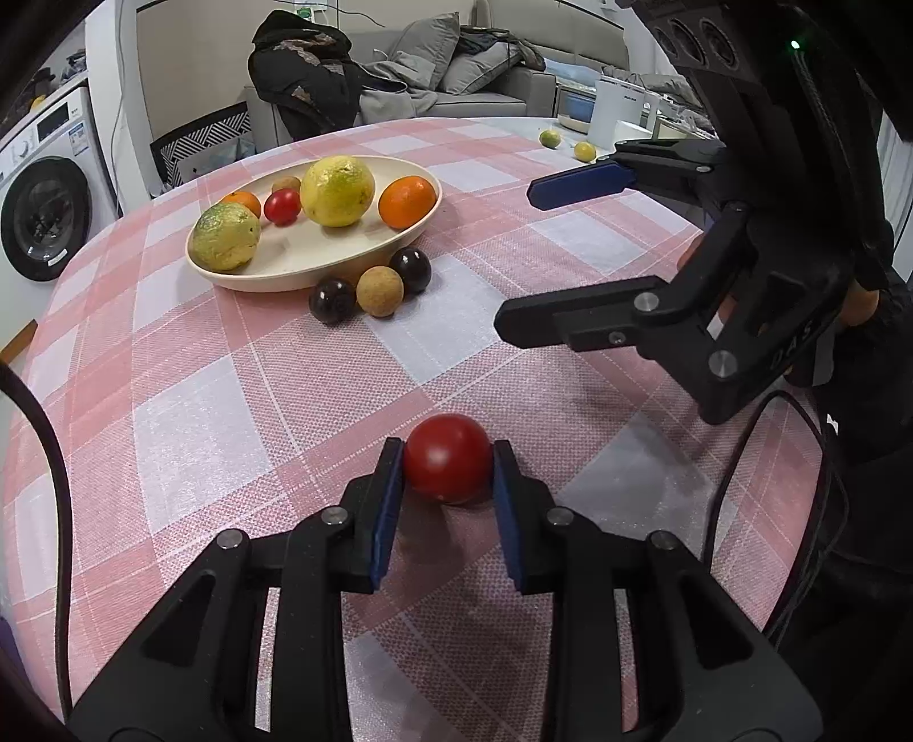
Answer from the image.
Operator: If every pixel's y were replaced by height minus y, which side would the cream plate at pixel (302, 253) land on, right or left?
[a] left
[b] right
Robot: [a] left
Operator: Which border of the frame, left or right, lies nearest the pink checked cloth at pixel (201, 410)?
[a] right
[b] left
Robot: [b] left
Operator: Which way should the wrist camera pan, left or right, to push the cream plate at pixel (302, 253) out of the image soonest?
[a] left
[b] right
Robot: [b] right
